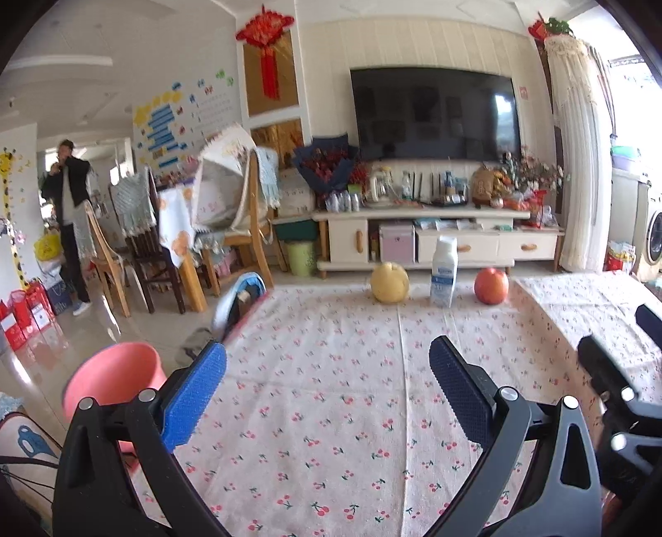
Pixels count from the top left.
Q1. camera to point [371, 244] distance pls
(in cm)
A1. 159.9 cm

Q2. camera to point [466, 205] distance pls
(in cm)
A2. 145.7 cm

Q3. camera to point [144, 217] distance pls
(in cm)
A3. 110.3 cm

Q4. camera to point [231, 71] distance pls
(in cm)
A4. 152.5 cm

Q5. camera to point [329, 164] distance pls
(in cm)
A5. 150.1 cm

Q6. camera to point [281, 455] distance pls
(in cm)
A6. 22.4 cm

